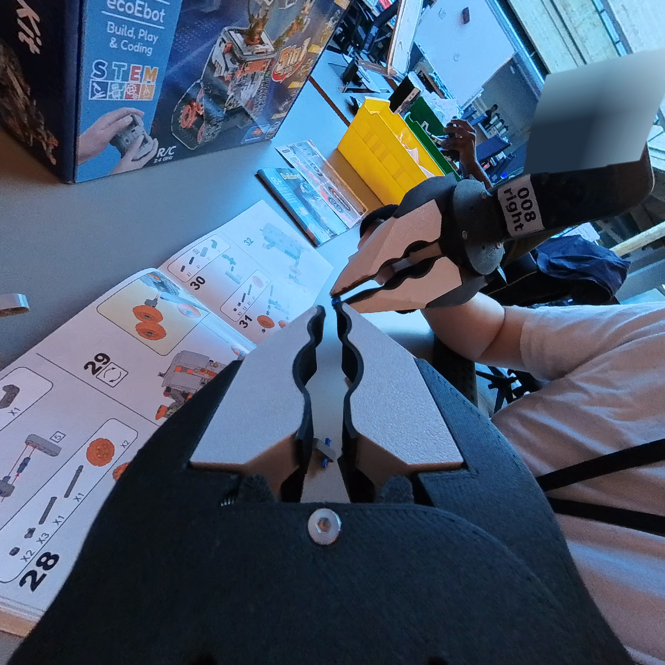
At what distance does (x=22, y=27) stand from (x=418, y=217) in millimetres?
236

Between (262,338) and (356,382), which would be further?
(262,338)

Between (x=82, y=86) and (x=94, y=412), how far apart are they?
0.189 meters

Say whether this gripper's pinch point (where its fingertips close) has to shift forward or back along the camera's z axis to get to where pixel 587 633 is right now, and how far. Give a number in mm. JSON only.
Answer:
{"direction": "back", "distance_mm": 111}

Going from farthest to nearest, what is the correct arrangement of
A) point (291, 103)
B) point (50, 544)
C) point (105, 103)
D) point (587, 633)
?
1. point (291, 103)
2. point (105, 103)
3. point (50, 544)
4. point (587, 633)

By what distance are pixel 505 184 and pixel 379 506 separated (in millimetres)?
242

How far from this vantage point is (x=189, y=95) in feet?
0.756

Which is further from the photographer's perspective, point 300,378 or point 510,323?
point 510,323

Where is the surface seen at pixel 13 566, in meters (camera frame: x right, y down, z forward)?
(-0.137, 0.101, 0.120)

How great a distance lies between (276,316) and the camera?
0.272 m

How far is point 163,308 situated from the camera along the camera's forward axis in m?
0.194

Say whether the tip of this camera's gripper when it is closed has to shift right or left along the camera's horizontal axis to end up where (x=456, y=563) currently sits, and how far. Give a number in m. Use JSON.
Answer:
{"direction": "right", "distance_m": 0.021}

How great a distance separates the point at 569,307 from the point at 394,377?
431 millimetres

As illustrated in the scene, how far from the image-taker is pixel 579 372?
1.128 ft

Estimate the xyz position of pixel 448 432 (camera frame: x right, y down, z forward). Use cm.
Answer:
(2.9, 2.5, 7.1)

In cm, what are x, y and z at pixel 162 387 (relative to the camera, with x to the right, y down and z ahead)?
(-10.9, 3.6, 17.9)

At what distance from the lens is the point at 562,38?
4290 mm

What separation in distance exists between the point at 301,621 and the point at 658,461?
36.9 cm

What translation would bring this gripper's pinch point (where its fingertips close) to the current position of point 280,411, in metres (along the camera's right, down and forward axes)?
(-0.014, 0.036, -0.076)

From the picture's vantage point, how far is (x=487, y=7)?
104.90 inches

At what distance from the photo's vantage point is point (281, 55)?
287mm

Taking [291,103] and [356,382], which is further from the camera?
[291,103]

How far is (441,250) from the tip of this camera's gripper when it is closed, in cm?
11.6

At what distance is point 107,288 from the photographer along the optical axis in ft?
0.634

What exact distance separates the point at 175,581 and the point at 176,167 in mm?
343

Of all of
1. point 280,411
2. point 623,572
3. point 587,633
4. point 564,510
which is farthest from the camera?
point 564,510

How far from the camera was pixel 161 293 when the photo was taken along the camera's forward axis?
19.9cm
